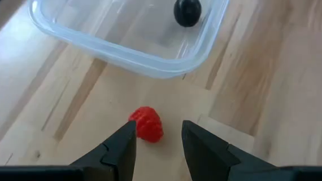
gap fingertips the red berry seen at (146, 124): 2 centimetres
